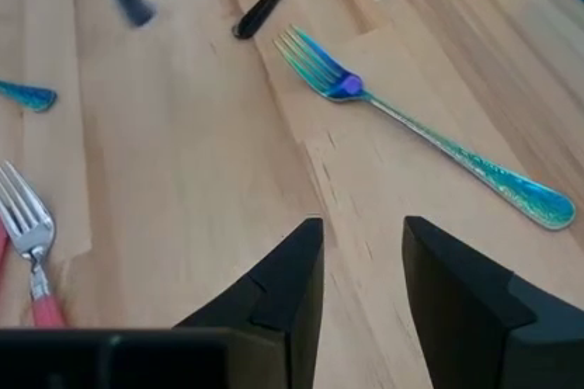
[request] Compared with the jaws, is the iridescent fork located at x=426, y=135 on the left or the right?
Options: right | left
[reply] right
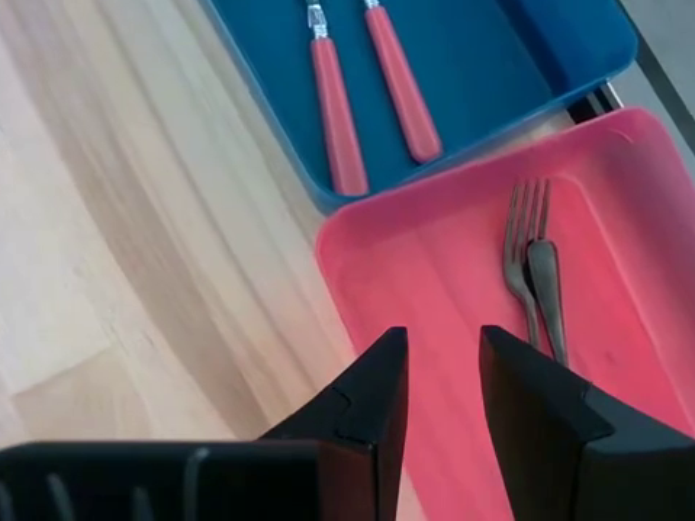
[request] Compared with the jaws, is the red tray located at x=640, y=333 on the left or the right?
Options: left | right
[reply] right
